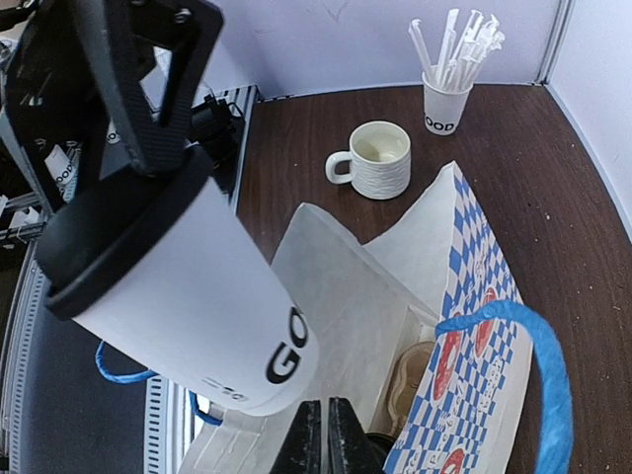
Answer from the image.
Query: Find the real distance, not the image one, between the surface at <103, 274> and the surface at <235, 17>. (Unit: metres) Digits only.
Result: 0.684
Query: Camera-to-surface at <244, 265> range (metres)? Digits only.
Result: 0.123
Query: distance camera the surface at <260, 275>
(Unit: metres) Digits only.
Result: 0.131
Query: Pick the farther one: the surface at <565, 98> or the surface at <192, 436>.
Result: surface at <565, 98>
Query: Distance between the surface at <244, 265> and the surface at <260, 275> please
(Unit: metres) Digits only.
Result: 0.011
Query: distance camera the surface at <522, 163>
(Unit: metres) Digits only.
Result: 0.529
